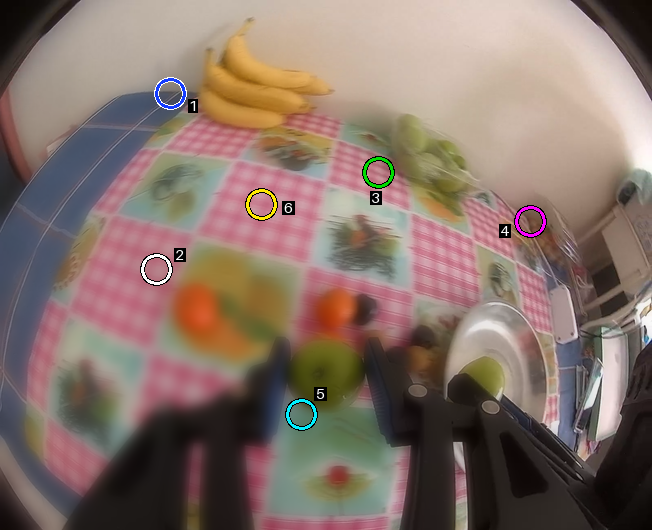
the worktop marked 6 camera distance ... 27.4 cm
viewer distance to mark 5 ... 19.3 cm
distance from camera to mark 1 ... 34.7 cm
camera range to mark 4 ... 46.2 cm
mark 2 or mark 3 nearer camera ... Mark 2
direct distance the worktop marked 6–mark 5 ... 22.5 cm
